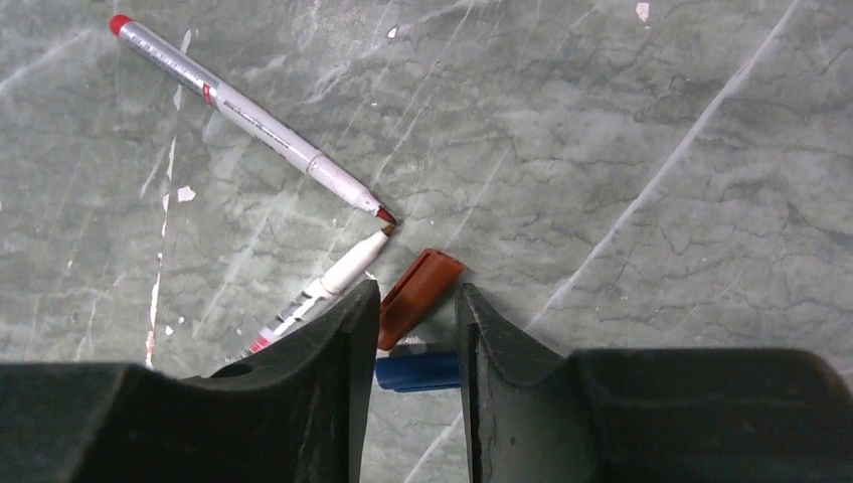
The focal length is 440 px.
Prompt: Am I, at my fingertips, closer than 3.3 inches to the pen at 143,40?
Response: No.

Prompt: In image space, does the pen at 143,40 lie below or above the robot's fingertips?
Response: Above.

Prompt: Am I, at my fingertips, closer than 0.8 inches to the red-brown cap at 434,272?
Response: Yes.

